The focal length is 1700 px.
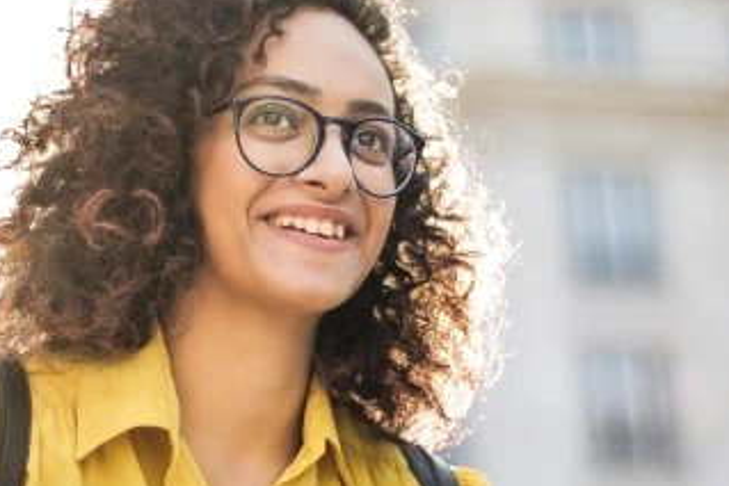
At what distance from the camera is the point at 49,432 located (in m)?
2.06

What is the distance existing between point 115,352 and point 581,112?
24.8 m

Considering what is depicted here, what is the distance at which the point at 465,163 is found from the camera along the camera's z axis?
3030 mm

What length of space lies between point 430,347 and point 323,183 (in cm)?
56

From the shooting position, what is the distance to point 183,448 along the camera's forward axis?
2.13m

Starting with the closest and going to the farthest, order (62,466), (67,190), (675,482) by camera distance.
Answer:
(62,466) → (67,190) → (675,482)

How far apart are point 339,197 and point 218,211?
17cm

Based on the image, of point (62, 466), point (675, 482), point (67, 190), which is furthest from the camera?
point (675, 482)

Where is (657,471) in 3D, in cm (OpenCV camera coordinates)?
(432, 339, 2524)

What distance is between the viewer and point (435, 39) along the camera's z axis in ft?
88.7

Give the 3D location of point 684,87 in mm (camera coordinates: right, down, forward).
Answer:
(4977, -2409, 27016)

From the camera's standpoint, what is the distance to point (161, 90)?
2.36 metres

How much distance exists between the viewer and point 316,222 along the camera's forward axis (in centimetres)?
229

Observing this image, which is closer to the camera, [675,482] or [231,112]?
[231,112]

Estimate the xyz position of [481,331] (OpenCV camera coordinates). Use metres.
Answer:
(0.20, 0.15, 2.93)

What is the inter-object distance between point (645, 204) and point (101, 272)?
24.9 m

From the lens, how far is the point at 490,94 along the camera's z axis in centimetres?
2622

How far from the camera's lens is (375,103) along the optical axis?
237cm

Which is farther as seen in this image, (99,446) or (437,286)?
(437,286)

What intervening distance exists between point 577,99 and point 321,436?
80.8 feet

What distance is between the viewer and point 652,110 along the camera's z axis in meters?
27.0

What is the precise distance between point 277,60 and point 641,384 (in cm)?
2388
